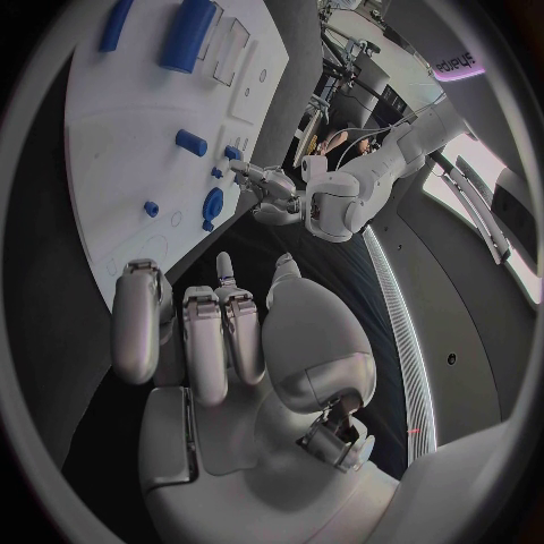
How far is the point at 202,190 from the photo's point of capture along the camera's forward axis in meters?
0.246

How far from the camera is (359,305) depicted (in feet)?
4.047

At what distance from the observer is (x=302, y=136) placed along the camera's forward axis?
4.618 ft

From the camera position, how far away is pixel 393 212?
2135 mm

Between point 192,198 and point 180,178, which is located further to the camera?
point 192,198

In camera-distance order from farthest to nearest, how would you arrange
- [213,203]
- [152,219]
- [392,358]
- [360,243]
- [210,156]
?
[360,243] → [392,358] → [213,203] → [210,156] → [152,219]

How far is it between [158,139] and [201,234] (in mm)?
220

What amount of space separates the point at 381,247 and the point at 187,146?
2.911 meters

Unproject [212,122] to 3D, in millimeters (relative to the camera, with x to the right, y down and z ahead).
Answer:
(-80, -172, 173)

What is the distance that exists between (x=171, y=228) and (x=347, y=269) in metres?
1.641

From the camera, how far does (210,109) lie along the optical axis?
154 millimetres

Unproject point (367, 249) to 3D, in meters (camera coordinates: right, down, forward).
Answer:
(1.699, -0.295, 2.271)

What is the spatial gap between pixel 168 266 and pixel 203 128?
19.6 centimetres

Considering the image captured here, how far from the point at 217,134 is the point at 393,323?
185.1 centimetres

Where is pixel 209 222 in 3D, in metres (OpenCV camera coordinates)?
(-0.125, -0.084, 0.308)

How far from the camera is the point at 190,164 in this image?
0.575 feet

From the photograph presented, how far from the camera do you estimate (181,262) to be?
296 mm

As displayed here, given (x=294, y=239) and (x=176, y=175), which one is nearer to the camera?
(x=176, y=175)

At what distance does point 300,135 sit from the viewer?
141.4 centimetres

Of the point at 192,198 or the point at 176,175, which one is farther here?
the point at 192,198

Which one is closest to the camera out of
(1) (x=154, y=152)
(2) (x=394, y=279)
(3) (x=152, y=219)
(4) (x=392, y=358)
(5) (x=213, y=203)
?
(1) (x=154, y=152)

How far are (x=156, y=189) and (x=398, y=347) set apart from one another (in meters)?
1.766

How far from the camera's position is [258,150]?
0.390 m
